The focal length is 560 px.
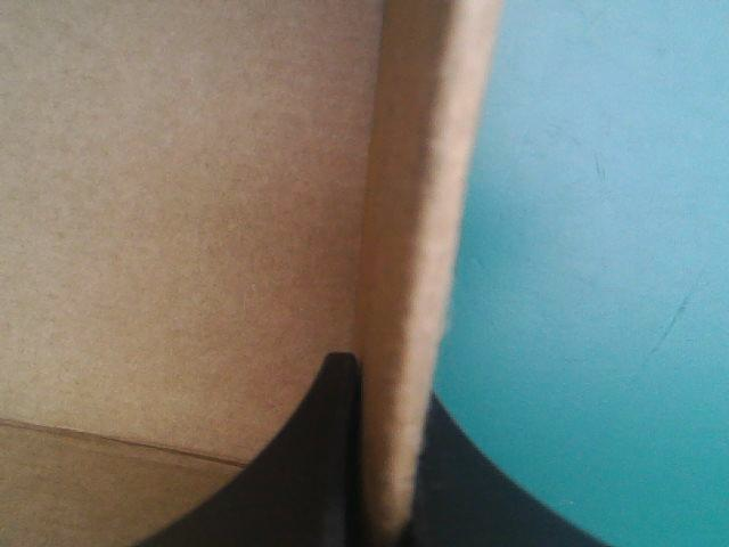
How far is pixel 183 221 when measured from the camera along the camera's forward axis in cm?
17.2

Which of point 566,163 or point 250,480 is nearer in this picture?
point 250,480

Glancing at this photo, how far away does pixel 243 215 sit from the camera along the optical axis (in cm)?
17.0

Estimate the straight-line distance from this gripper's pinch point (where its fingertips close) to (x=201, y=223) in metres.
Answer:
0.081

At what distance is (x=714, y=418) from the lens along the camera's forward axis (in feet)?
0.623

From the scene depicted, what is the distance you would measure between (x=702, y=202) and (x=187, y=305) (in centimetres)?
16.2

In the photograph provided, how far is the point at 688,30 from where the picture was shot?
0.163 metres

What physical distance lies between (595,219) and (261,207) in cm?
10.4

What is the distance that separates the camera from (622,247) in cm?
17.9

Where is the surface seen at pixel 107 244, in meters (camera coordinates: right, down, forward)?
(-0.079, -0.001, 0.175)

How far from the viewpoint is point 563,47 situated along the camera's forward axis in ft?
0.547

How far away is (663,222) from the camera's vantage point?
0.176 m

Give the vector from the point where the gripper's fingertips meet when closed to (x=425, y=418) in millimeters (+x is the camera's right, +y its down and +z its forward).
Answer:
(9, -5, -32)

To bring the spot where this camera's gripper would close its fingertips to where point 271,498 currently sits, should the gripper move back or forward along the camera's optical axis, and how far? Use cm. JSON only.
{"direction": "back", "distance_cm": 5.4}

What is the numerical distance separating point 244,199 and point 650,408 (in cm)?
15.1

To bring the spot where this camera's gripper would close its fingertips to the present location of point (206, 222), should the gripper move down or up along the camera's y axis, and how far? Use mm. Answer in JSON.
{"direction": "up", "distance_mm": 40}

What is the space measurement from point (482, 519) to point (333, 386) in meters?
0.041

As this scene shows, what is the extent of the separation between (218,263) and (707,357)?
16.0 cm

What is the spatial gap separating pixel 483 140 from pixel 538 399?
0.090 m

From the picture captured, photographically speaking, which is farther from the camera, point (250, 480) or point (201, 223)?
point (201, 223)

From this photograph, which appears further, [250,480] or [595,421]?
[595,421]

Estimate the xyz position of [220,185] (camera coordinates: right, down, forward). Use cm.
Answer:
(-4.3, -1.9, 16.9)

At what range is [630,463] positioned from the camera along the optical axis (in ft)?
0.645

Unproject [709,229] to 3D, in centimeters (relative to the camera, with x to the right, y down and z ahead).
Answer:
(10.7, -0.5, 17.5)

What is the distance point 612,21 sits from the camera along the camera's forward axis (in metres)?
0.164
